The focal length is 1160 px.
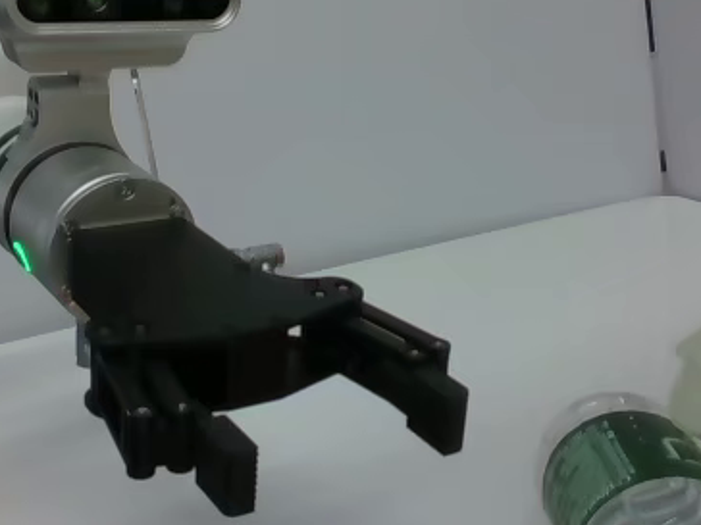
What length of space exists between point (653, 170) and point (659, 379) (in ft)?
1.35

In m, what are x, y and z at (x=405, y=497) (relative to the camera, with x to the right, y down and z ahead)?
(0.024, 0.104, 0.523)

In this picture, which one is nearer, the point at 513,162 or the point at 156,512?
the point at 156,512

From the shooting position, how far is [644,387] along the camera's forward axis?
1.959 ft

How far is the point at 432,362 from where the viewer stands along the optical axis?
35.1 centimetres

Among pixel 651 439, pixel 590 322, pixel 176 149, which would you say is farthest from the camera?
pixel 176 149

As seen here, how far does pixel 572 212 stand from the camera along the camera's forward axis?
38.07 inches

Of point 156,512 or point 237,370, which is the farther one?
point 156,512

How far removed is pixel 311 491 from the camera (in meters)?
0.54

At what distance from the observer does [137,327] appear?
0.34 metres

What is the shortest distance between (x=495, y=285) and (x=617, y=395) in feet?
1.17

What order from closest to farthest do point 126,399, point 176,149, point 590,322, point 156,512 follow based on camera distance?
point 126,399, point 156,512, point 590,322, point 176,149

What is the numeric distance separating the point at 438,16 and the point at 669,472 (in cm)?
58.7

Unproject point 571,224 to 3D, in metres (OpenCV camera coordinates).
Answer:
(0.174, -0.031, 0.925)

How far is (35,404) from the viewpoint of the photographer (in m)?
0.71

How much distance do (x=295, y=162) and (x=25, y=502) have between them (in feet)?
1.28

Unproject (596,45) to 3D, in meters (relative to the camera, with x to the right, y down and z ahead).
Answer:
(0.198, -0.176, 0.944)

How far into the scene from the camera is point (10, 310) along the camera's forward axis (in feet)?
2.81

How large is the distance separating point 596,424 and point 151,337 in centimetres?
17.0

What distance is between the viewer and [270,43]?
2.853ft

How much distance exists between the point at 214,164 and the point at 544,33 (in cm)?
28.4

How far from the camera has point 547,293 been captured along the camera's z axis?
76.7cm

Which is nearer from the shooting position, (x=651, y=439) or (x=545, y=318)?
(x=651, y=439)
